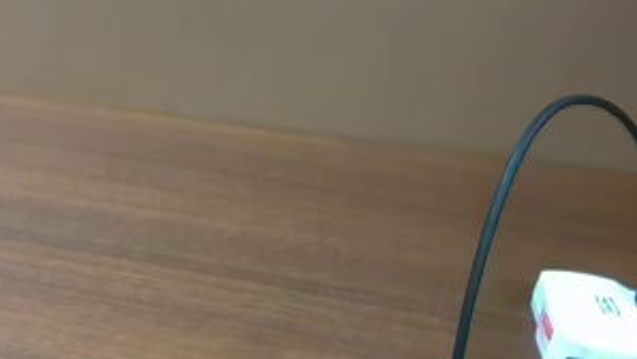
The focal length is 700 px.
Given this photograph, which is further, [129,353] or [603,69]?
[603,69]

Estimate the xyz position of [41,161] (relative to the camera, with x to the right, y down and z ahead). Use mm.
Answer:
(-219, -14, 524)

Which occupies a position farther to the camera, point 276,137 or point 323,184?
point 276,137

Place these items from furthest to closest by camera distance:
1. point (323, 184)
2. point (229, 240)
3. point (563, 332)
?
1. point (323, 184)
2. point (229, 240)
3. point (563, 332)

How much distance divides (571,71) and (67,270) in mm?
434

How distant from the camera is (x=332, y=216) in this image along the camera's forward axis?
19.97 inches

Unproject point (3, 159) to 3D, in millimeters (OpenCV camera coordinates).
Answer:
(-249, -15, 520)

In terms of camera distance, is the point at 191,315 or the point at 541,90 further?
the point at 541,90

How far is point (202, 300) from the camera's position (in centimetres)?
40.5

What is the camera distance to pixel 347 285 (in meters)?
0.439

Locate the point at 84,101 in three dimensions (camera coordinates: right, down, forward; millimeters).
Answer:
(-223, -74, 635)

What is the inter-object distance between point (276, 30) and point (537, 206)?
25.3cm

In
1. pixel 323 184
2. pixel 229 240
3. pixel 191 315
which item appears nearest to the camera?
pixel 191 315

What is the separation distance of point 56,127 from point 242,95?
0.552ft

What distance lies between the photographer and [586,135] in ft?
2.066

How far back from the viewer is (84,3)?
0.591 m

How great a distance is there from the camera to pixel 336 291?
1.412ft

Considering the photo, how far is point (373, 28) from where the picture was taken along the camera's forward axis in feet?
1.942

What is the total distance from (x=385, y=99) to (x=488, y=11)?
0.111m

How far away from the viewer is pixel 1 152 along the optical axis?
0.530 metres

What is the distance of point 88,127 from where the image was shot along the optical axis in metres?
0.589

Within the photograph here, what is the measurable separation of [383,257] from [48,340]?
0.220 m

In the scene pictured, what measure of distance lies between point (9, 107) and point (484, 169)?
425 mm
